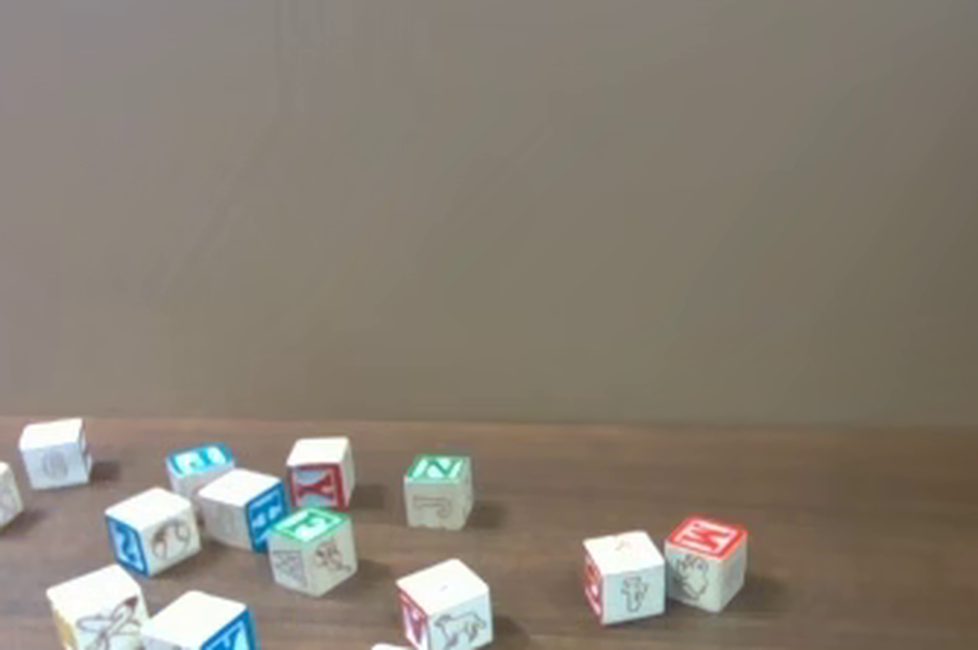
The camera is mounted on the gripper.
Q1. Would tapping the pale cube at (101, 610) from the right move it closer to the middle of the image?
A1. no

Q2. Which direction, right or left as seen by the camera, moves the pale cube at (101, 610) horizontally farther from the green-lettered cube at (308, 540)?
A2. left

